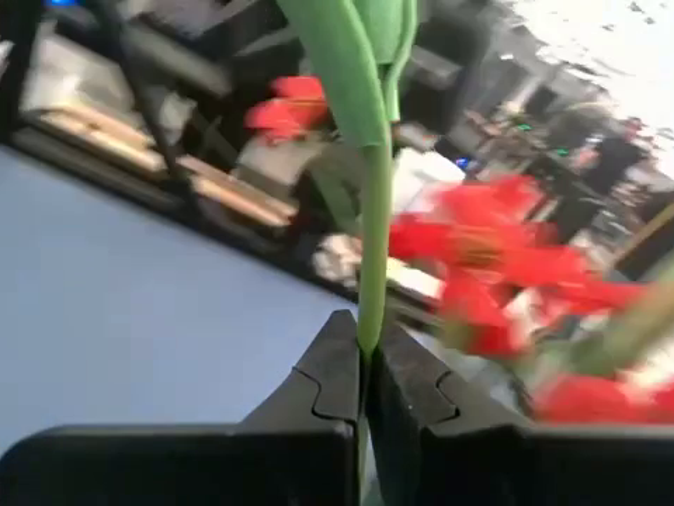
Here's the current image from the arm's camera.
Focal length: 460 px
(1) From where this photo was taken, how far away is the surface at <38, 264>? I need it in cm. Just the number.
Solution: 37.2
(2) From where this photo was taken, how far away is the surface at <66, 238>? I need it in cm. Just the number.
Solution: 41.3
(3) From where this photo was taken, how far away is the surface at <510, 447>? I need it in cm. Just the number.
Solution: 3.9
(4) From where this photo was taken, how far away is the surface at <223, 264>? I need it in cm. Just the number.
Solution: 51.7
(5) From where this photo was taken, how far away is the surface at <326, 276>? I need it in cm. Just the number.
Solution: 59.5
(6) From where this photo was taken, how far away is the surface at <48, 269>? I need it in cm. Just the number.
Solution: 37.5
